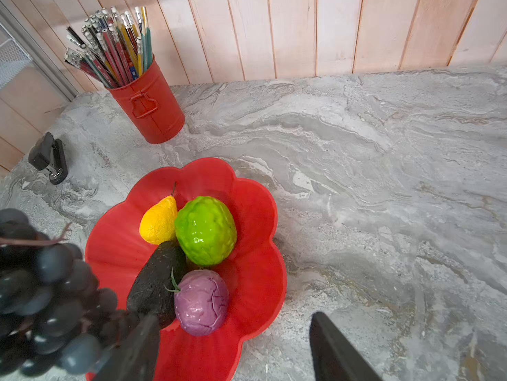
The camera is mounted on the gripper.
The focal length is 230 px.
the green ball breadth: 64 mm
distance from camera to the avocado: 231 mm
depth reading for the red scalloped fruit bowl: 219 mm
